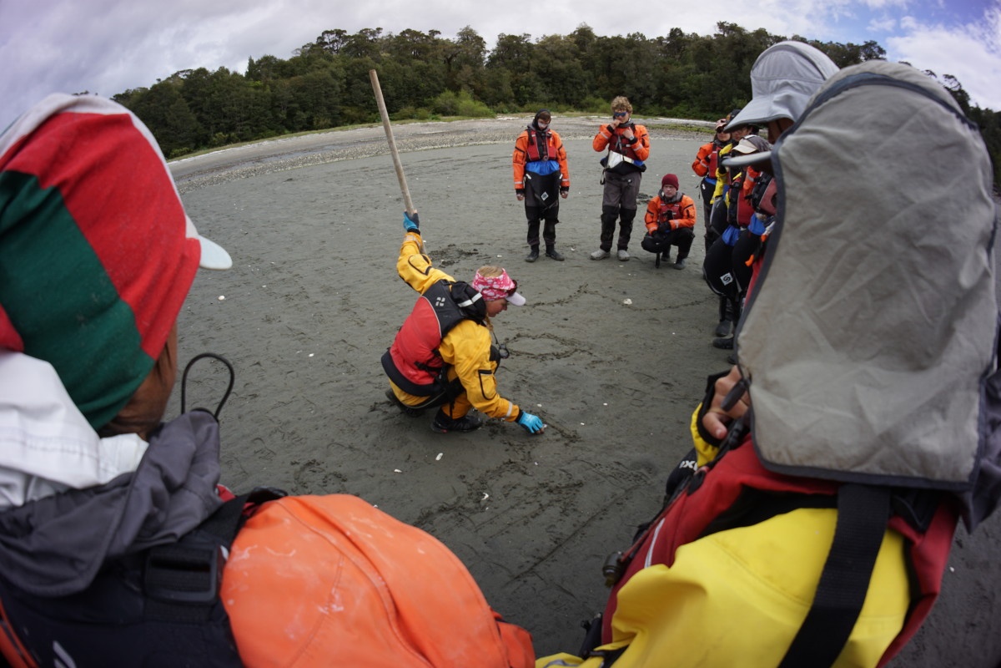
Lengthwise, the yellow jacket sleeve at 476,368 comes in at around 59 centimeters.
The width of the wooden stick is 4 centimeters.
The distance from the camera to the person wearing sunglasses at 450,342 is 411 centimeters.
In this image, the depth of the yellow jacket sleeve at 476,368 is roughly 407 centimeters.
